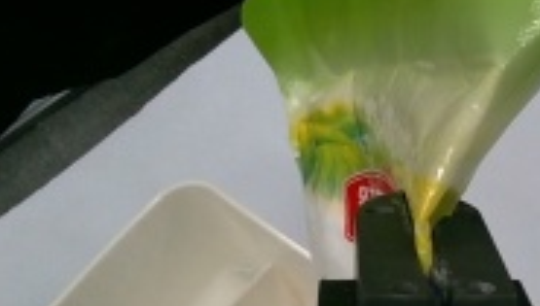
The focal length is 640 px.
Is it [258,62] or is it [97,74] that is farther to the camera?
[97,74]

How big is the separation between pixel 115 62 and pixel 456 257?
144.8 centimetres

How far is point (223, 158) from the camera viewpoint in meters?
0.502

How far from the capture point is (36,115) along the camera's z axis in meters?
1.590

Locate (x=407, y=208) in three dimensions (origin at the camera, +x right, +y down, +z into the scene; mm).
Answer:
(23, 9, 105)

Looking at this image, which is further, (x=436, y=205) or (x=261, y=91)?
(x=261, y=91)

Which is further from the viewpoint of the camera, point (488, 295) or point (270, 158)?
point (270, 158)

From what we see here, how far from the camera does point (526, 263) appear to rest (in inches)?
14.79

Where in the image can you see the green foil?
[445,21]

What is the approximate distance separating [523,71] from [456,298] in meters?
0.036

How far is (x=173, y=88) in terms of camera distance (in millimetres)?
564

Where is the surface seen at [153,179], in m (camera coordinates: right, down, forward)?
(-0.088, 0.022, 0.512)

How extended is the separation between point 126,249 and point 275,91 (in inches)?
8.08

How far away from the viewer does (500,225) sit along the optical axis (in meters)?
0.397

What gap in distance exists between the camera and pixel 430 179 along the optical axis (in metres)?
0.098

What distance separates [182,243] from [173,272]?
0.021m

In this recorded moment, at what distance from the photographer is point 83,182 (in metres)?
0.532

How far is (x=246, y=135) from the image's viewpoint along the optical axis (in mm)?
510
